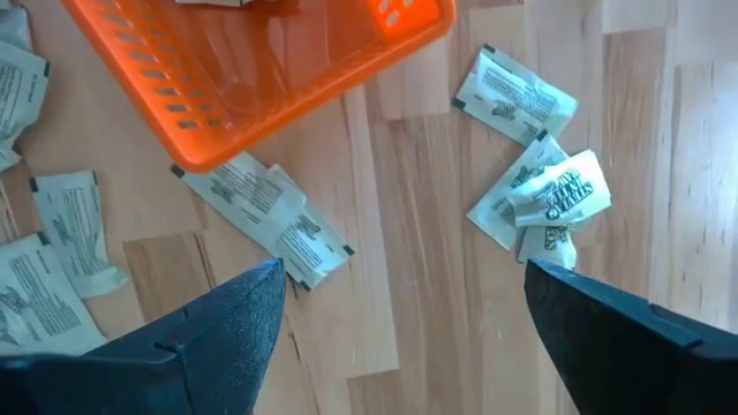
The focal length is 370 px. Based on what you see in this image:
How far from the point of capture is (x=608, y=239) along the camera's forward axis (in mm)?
225

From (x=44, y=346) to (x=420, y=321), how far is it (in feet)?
0.647

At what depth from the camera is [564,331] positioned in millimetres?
88

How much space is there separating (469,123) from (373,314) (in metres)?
0.118

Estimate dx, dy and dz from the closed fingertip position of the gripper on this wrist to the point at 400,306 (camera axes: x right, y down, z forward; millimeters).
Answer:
(4, 37, 106)

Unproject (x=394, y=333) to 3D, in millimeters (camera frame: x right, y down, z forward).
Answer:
(12, 72, 218)

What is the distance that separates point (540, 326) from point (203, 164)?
0.392 ft

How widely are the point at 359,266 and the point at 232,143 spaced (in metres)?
0.100

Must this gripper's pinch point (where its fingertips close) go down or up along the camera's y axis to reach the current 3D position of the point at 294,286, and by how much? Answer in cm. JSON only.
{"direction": "down", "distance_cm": 2.4}

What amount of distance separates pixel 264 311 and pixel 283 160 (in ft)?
0.373

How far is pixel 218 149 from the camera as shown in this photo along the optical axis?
13.6 centimetres

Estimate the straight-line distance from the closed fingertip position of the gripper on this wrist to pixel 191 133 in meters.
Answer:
0.099

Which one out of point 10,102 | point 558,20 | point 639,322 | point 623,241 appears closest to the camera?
point 639,322

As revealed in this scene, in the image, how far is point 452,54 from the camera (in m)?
0.192

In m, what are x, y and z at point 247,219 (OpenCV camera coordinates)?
(-0.065, 0.005, 0.192)

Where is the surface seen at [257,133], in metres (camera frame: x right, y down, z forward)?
(-0.043, -0.028, 0.136)

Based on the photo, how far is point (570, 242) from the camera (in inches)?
8.57

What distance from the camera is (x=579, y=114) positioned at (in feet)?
0.679

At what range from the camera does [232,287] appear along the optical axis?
85 mm

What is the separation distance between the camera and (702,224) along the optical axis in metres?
0.231

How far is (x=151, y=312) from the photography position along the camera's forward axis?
0.196 meters

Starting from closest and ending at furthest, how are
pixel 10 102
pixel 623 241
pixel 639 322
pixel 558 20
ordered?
pixel 639 322 < pixel 10 102 < pixel 558 20 < pixel 623 241

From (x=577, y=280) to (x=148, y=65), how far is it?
15.8cm

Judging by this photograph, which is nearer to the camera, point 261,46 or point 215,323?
point 215,323

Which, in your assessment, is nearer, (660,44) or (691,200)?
(660,44)

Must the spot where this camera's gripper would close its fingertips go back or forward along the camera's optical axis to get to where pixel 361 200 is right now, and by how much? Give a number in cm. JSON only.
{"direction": "forward", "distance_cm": 9.1}

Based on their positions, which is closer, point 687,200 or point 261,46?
point 261,46
